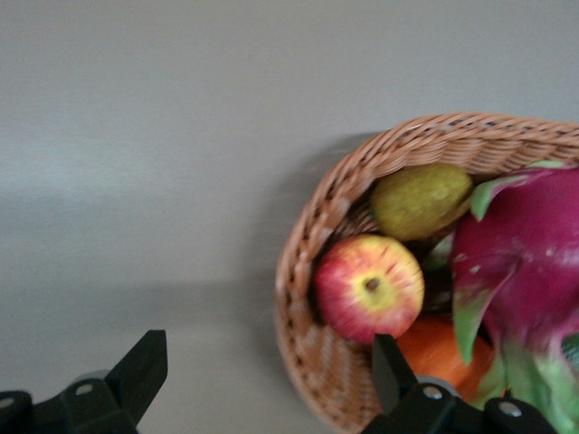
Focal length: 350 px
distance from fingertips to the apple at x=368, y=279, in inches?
3.3 in
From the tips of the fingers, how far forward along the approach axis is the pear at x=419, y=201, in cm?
6.4 cm
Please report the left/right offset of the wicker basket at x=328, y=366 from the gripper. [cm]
Right: 3.6 cm
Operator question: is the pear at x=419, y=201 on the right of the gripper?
Yes
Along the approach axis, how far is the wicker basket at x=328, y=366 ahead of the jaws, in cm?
8.1 cm
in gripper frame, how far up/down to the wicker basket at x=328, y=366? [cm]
Down: 4.9 cm
